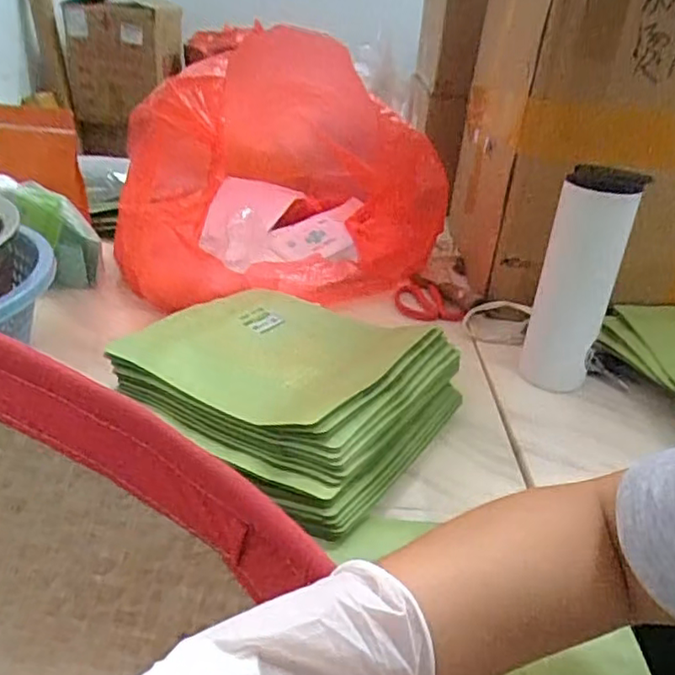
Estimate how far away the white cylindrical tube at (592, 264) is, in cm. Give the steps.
Endpoints: (613, 167), (539, 388)
Real size: about 22.5 cm
Size in the image = sqrt((613 - 539)^2 + (388 - 167)^2) = 233 px
Focal length: about 620 px
Distance = focal length * real size / size in the image = 620 * 22.5 / 233 = 59.9 cm
